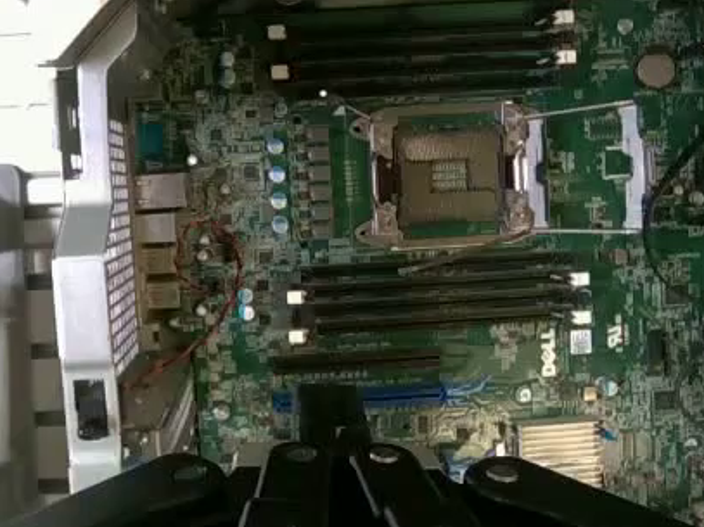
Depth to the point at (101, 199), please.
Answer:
approx. 219 millimeters
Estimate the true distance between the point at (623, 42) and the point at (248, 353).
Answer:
approx. 264 millimeters
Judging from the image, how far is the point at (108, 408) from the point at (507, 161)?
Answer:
approx. 247 millimeters
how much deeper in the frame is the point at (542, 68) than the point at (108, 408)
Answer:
approx. 154 millimeters
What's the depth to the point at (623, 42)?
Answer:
approx. 378 millimeters
